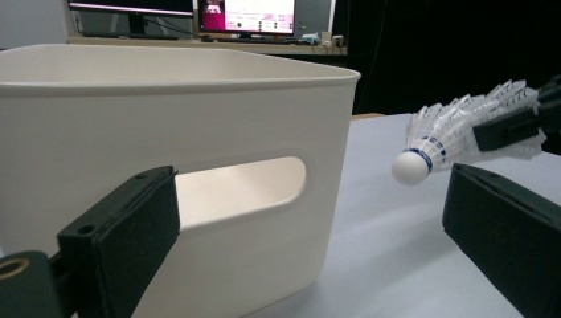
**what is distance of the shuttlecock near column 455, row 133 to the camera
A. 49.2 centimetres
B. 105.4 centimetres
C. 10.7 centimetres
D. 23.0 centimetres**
D. 23.0 centimetres

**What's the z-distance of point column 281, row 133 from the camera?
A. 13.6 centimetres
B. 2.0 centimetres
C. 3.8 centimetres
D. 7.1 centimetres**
A. 13.6 centimetres

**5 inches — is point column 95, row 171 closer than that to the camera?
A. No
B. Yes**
B. Yes

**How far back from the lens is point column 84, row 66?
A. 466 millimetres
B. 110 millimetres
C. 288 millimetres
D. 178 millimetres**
C. 288 millimetres

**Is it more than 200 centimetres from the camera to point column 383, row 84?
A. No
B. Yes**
A. No

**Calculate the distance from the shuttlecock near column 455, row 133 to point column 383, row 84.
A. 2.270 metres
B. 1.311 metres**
B. 1.311 metres

